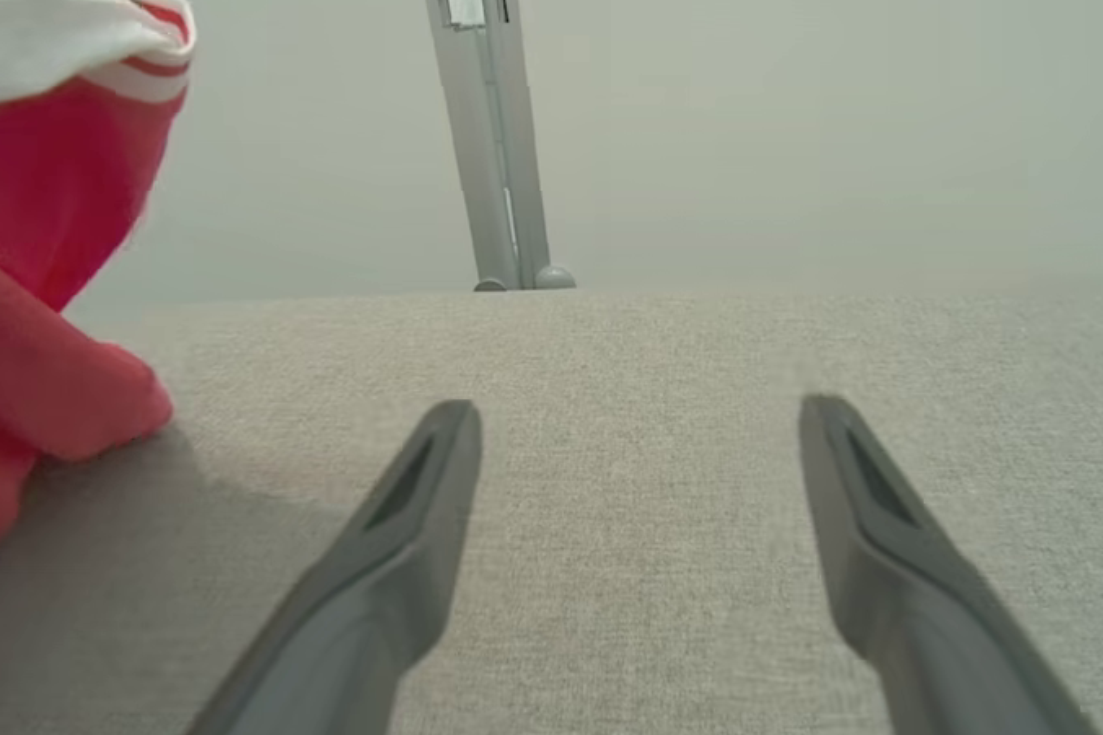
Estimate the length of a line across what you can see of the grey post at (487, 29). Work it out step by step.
True span ≈ 7.0 cm
Endpoints: (432, 38), (520, 24)
Span in pixels = √((520 − 432)² + (38 − 24)²) = 89 px
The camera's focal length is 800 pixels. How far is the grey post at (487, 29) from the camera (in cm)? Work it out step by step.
Distance = focal length × true span ÷ span in pixels = 800 × 7.0 ÷ 89 = 62.9 cm
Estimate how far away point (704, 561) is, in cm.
25.8
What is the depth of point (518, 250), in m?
0.718
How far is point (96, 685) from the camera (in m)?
0.235
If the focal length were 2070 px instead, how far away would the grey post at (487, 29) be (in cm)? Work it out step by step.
Distance = focal length × true span ÷ span in pixels = 2070 × 7.0 ÷ 89 = 162.8 cm
